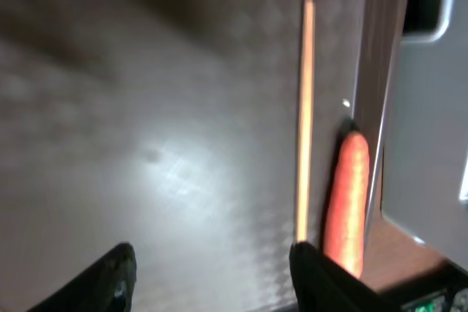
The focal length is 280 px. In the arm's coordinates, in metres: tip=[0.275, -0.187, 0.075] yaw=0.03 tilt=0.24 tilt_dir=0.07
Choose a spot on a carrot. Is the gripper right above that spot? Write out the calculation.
Carrot: at (343, 237)
Spot straight below the gripper: (178, 154)
Error right in the image ≈ 0.115 m
Error up in the image ≈ -0.070 m
Image right, in the arm's axes = (cos(yaw), sin(yaw)) = (cos(0.03), sin(0.03)) = (1.000, 0.030)
Image up, in the arm's axes = (-sin(yaw), cos(yaw)) = (-0.030, 1.000)
Move = error right · image right + error up · image up = 0.115 · (1.000, 0.030) + (-0.070) · (-0.030, 1.000) = (0.117, -0.067) m
Goal = tip + move = (0.275, -0.187) + (0.117, -0.067) = (0.392, -0.254) m
Length of the move = √(0.117² + (-0.067)²) = 0.135 m
Lined up (within 0.02 m)? 0.135 ≥ 0.02, so no
